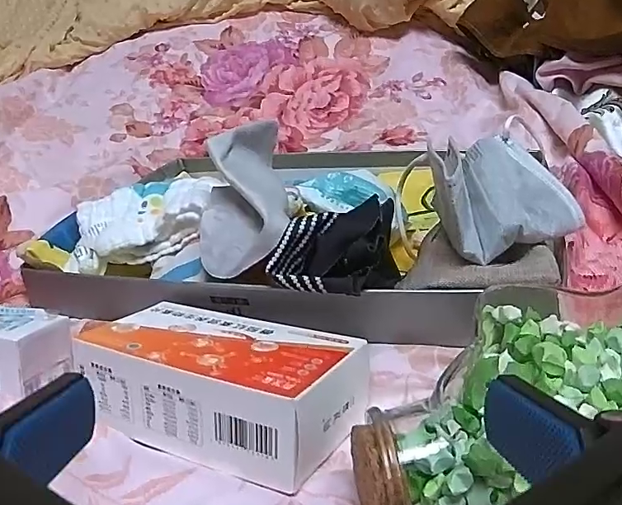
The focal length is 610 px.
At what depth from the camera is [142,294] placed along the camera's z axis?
0.353 m

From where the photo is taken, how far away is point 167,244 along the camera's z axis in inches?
15.79

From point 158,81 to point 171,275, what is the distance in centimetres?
47.9

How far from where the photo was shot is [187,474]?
0.815ft

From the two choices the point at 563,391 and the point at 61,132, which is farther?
the point at 61,132

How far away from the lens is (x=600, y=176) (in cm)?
44.1

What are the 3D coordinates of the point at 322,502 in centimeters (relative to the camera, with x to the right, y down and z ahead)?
(0.5, 10.1, 23.4)

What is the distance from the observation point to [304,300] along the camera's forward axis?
31.9 centimetres

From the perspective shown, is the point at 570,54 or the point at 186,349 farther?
the point at 570,54

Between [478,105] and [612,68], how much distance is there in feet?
0.554

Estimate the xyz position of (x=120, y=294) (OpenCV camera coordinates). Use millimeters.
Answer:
(-115, 26, 359)

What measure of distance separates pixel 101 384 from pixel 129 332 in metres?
0.030

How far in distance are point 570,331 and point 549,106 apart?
39.5 centimetres

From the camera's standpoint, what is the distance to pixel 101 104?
0.743 m

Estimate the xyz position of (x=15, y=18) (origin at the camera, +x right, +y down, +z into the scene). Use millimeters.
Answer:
(-522, -412, 935)

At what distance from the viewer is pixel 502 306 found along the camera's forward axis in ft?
0.867

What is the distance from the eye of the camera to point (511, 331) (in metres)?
0.254

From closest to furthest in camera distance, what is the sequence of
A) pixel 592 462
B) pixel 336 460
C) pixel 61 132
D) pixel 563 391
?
1. pixel 592 462
2. pixel 563 391
3. pixel 336 460
4. pixel 61 132

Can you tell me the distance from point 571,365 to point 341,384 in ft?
0.329

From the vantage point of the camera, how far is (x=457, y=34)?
806 millimetres

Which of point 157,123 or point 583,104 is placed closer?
point 583,104

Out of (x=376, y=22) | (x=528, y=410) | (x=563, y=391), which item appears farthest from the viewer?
(x=376, y=22)

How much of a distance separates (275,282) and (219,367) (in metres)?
0.090
